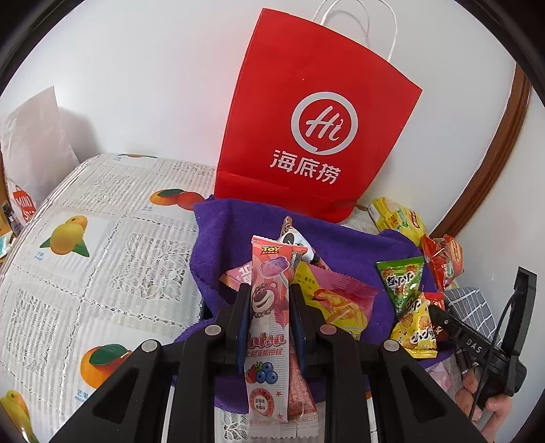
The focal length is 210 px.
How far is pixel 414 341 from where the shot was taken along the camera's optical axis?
17.7 cm

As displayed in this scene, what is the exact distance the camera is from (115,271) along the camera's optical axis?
0.169m

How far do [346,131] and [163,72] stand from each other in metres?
0.302

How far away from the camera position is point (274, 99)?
196mm

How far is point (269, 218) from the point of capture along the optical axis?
10.22 inches

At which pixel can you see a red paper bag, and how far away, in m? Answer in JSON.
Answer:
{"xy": [307, 119], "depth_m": 0.214}

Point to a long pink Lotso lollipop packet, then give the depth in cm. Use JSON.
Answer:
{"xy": [269, 327], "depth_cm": 9.3}

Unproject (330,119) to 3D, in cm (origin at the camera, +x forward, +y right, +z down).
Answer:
(21.3, 7.1, -13.8)

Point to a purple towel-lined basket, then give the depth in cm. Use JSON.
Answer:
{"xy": [341, 245], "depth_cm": 29.1}

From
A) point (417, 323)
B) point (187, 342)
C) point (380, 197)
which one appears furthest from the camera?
point (380, 197)

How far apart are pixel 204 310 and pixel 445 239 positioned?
0.503 meters

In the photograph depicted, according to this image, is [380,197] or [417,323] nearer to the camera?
[417,323]

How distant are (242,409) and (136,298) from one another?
0.436 feet

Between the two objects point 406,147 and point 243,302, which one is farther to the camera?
point 406,147

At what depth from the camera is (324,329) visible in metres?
0.077

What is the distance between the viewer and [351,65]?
0.161 m

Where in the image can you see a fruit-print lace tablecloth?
(102, 245)

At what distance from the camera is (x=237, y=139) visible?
0.233 metres

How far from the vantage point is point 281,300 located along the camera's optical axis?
4.00 inches

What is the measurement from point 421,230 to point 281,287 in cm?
44.9

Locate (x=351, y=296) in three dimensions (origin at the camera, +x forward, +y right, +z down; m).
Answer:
(0.171, 0.072, 0.053)
